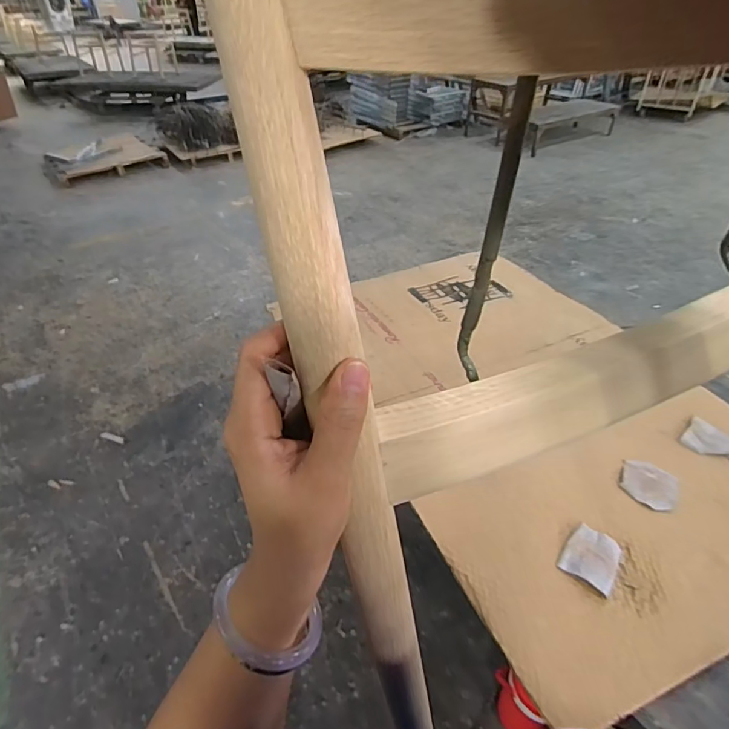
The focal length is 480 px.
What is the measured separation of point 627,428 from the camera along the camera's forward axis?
1269 millimetres

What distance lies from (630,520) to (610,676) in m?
0.34

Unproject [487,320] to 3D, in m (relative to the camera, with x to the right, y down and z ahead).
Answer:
(0.430, -0.165, 1.738)

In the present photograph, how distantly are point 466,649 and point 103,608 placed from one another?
3.661 feet

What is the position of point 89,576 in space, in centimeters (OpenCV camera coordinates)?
(-89.9, 68.3, 156.5)

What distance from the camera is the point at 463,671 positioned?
4.988 ft

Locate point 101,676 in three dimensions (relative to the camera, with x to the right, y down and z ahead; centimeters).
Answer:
(-73.3, 85.6, 135.6)

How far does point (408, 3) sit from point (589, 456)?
120.6 centimetres

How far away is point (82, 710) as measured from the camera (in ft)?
4.30

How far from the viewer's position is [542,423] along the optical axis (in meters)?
0.33

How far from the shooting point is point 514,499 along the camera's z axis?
110.9 centimetres

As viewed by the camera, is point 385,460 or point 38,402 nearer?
point 385,460

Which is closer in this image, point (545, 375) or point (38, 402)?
point (545, 375)

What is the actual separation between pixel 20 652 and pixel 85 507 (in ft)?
1.61

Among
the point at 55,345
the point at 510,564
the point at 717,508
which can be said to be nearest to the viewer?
the point at 510,564

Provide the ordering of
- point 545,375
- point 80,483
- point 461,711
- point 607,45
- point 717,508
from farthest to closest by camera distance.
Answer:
point 80,483, point 461,711, point 717,508, point 545,375, point 607,45

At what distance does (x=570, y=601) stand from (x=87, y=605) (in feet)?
4.61

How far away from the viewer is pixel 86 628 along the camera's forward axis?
148.0cm

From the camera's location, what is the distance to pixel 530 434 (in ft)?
1.07

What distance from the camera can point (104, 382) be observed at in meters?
2.29

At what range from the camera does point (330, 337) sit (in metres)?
0.23

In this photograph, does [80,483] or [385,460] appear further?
[80,483]

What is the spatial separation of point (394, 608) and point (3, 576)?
1809mm
